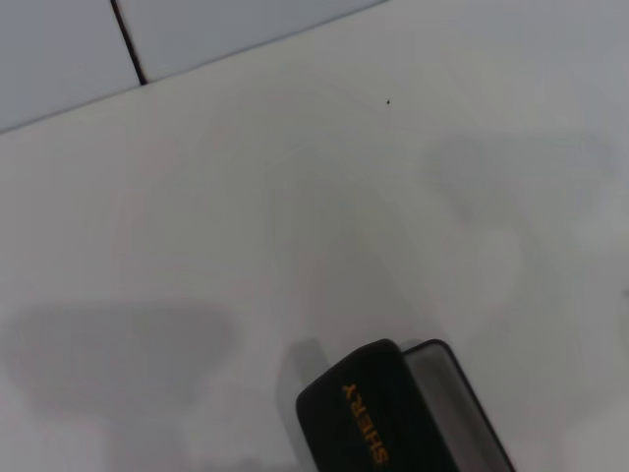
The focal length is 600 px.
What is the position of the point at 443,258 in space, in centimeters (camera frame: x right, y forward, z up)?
(7.4, 32.6, -1.1)

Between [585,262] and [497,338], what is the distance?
70 mm

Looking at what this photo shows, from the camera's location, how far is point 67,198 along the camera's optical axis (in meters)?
0.329

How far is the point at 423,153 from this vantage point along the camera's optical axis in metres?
0.351

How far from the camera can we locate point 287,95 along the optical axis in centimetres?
36.2

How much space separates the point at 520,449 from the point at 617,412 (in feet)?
0.182

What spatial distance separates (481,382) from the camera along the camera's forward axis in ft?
0.988

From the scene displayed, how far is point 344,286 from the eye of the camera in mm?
316

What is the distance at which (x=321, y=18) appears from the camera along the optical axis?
1.237 feet

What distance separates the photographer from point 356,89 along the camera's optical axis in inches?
14.41

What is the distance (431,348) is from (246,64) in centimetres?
20.2

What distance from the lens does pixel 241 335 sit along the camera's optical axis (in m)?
0.304

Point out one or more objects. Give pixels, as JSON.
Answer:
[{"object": "lid", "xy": [369, 424]}]

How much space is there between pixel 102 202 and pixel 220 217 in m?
0.065

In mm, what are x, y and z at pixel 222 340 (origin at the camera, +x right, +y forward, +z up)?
(-43, 302, -52)
